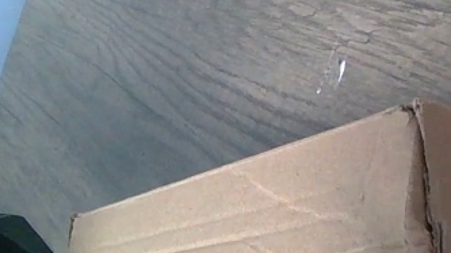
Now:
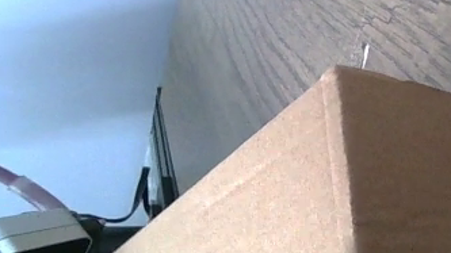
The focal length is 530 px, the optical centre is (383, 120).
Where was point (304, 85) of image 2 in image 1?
[261, 104]
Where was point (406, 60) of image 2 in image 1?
[390, 66]
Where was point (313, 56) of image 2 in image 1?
[273, 78]
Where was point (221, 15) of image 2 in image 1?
[110, 60]
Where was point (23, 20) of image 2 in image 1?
out of view
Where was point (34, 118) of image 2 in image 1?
out of view
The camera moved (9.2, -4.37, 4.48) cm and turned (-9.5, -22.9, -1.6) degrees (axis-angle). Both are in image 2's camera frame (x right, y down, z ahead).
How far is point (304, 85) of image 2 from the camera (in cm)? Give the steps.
In image 1: (261, 104)
Lens distortion: small
Without the rotation = (261, 104) rotated by (9.5, 22.9, 1.6) degrees = (478, 14)
Shift in x = 478 - 304 = 174 px
Pixels from centre = 478 - 383 = 95 px
Depth = (focal length × move right - pixels from centre × move ahead) / shift = (530 × 9.2 - 95 × 4.48) / 174 = (4876 - 425.6) / 174 = 4450.4 / 174 = 25.6 cm
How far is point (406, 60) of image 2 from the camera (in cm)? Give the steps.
In image 1: (390, 66)
Lens distortion: small
Without the rotation = (390, 66) rotated by (9.5, 22.9, 1.6) degrees = (623, -32)
Shift in x = 623 - 406 = 217 px
Pixels from centre = 623 - 383 = 240 px
Depth = (focal length × move right - pixels from centre × move ahead) / shift = (530 × 9.2 - 240 × 4.48) / 217 = (4876 - 1075.2) / 217 = 3800.8 / 217 = 17.5 cm
